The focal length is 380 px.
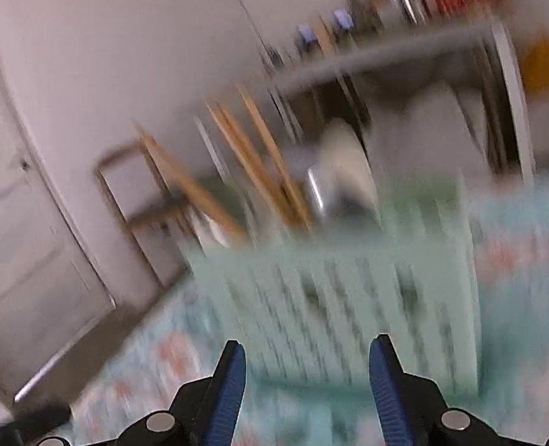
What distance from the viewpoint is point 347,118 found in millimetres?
2112

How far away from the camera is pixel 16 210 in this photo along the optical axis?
5.083ft

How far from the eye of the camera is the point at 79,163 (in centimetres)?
162.6

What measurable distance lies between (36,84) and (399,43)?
156.9 cm

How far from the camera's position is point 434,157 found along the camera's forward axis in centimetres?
144.3

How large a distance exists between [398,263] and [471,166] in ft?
4.76

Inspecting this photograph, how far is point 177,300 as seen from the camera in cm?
51.2

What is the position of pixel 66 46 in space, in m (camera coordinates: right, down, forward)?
(-1.043, -0.897, 1.560)

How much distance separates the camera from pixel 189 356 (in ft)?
1.16

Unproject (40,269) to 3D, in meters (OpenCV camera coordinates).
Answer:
(-1.163, 0.201, 1.631)

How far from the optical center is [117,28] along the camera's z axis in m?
1.76

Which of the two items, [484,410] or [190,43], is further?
[190,43]

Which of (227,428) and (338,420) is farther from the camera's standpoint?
(338,420)

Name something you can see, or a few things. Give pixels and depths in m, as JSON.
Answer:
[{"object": "holder", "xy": [352, 300], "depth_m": 0.208}]

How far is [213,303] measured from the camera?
272 millimetres

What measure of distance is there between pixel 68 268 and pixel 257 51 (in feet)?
6.16

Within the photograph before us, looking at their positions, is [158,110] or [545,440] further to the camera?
[158,110]

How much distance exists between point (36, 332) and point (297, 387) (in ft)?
5.94
